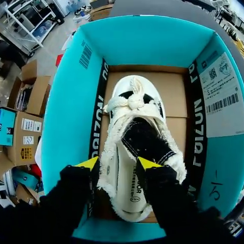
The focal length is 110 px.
How far is the spot at 105,88 away from the teal shoebox @ 69,106 in cm?
They're about 11.2 centimetres apart.

What's the 3D distance the spot at 149,76 to the spot at 132,57 in cm?
It comes to 6.2 centimetres.

Please identify which of the teal shoebox @ 69,106 and the spot at 149,76 is nearest the camera.
The nearer one is the teal shoebox @ 69,106.

Quick one: the spot at 53,89 nearer the lens than the spot at 132,57? Write 1 for yes and 0 for no.
1

Looking at this photo, is the spot at 175,36 or the spot at 105,88 farther from where the picture was taken?
The spot at 105,88 is the more distant one.

